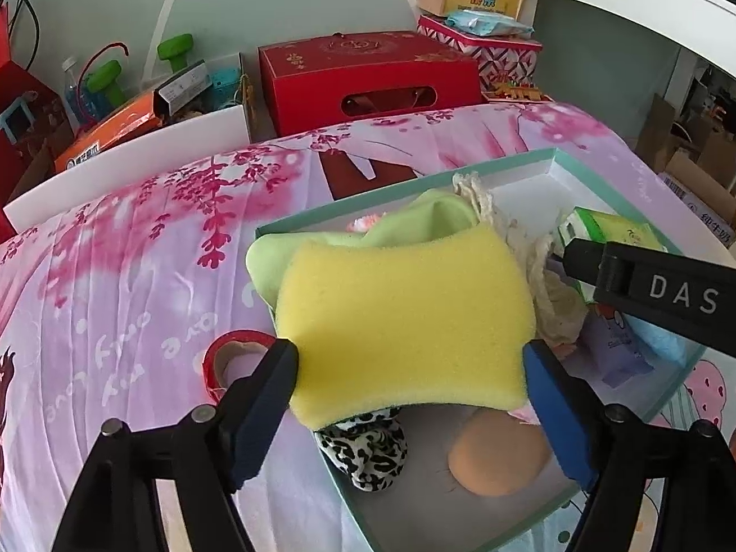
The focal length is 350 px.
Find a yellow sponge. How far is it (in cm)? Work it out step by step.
Pixel: (429, 322)
Edge pixels: (397, 247), (413, 403)
Size in the image = √((413 − 397)² + (403 − 247)²) = 157 px
Physical size ≈ 5.9 cm
Depth = focal length × physical size / size in the image = 350 × 5.9 / 157 = 13.2 cm
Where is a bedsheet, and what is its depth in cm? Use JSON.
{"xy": [129, 268], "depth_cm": 22.0}
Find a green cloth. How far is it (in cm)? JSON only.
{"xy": [438, 213], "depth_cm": 17.2}
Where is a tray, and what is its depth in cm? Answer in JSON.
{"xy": [425, 527], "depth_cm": 12.8}
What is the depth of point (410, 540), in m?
0.123
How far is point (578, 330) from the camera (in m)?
0.162
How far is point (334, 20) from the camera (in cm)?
56.8
